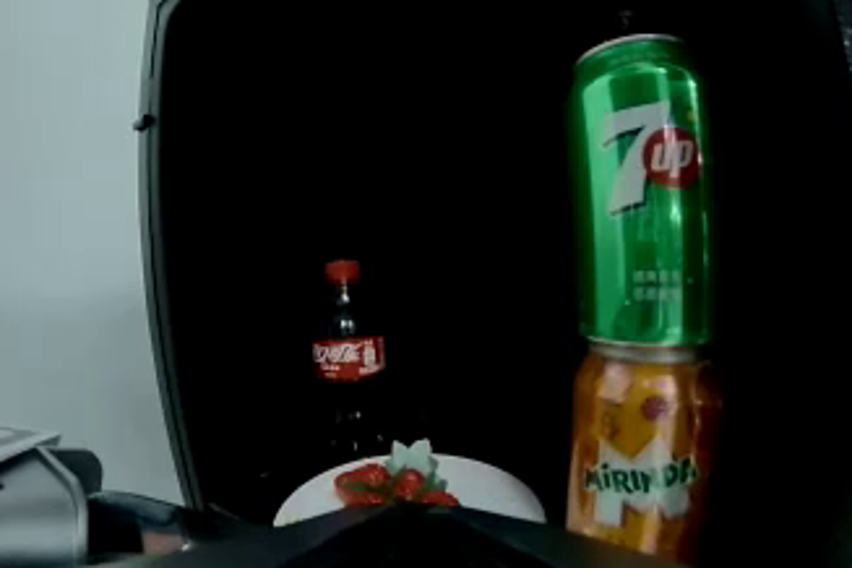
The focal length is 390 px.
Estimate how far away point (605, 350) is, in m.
0.131
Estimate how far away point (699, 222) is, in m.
0.107
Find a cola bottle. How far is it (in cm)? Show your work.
Position in the image: (350, 355)
Edge pixels: (315, 364), (385, 360)
Apparent size = sqrt((385 - 315)^2 + (364 - 360)^2) = 70 px
True size ≈ 5.4 cm
Depth = focal length * true size / apparent size = 390 * 5.4 / 70 = 30.1 cm
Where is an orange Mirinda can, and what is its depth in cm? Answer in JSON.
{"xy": [644, 407], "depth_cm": 11.9}
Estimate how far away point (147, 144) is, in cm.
21.6
